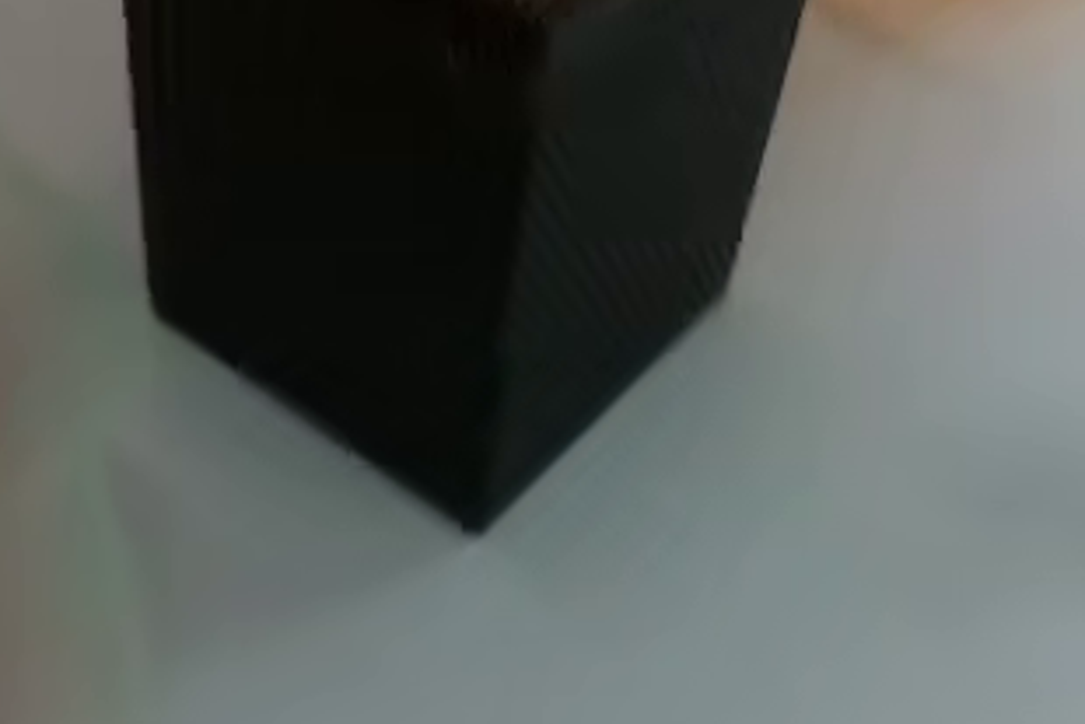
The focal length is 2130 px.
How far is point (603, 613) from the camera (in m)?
0.328
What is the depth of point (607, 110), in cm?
27.2
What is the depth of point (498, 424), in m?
0.311
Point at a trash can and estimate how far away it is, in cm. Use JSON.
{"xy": [404, 204], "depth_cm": 28.7}
